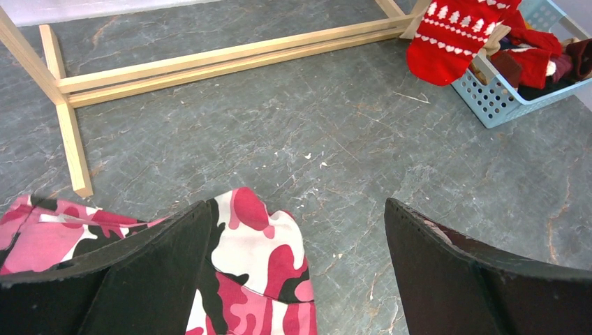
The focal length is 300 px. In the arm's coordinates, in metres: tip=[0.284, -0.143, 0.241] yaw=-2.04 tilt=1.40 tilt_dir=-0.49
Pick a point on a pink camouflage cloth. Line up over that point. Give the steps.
Pink camouflage cloth: pixel (258, 265)
Going straight down, the gripper lands at: (268, 275)
Gap right in the picture ~ -0.010 m
Gap up in the picture ~ 0.011 m
Picture right, in the arm's axes = (cos(yaw), sin(yaw)) = (cos(-2.04), sin(-2.04)) = (-0.452, -0.892)
Picture up, in the arm's axes = (-sin(yaw), cos(yaw)) = (0.892, -0.452)
Move = gap right * picture right + gap up * picture up = -0.010 * (-0.452, -0.892) + 0.011 * (0.892, -0.452) = (0.014, 0.004) m
Goal = tip + move = (0.284, -0.143) + (0.014, 0.004) = (0.298, -0.139) m
Distance to move = sqrt(0.014**2 + 0.004**2) = 0.015 m
Lined up before moving (within 0.02 m)? 0.015 < 0.02, so yes
